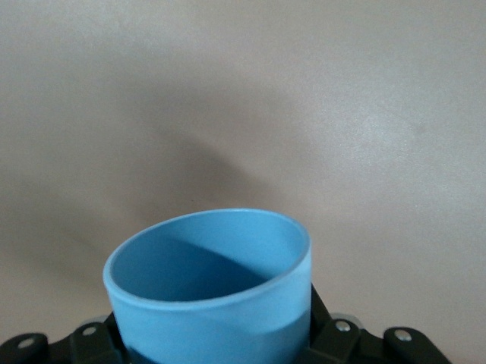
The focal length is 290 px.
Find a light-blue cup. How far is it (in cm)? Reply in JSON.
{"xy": [208, 287], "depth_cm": 15.3}
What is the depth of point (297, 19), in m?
0.20
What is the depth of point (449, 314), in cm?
25.0
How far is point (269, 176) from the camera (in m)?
0.24
